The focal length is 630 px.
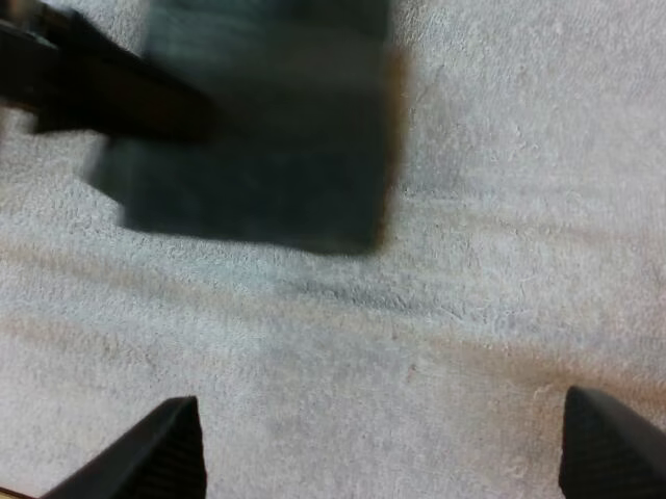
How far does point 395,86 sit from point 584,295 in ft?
0.514

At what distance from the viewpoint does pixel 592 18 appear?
336 millimetres

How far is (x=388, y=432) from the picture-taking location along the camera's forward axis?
339 millimetres

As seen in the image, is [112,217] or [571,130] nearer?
[571,130]

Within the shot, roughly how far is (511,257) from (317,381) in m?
0.126

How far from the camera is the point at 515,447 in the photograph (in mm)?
316

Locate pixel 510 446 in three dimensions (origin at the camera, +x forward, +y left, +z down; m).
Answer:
(0.317, -0.084, 0.093)

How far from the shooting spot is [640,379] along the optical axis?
11.91 inches

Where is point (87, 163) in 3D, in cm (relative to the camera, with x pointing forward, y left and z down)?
(43.9, 17.4, -6.6)

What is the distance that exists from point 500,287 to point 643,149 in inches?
3.85

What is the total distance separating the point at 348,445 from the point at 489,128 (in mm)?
189

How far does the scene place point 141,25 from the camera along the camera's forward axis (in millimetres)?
444

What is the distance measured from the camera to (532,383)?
318mm

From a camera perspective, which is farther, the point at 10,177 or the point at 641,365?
the point at 10,177

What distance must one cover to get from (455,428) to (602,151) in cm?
16.0

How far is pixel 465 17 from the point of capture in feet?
1.179

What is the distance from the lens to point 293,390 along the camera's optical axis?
36.0cm

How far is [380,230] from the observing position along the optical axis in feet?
1.173

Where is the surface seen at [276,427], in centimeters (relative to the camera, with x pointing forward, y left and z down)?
(36.0, 3.6, 9.5)

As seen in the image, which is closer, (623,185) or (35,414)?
(623,185)
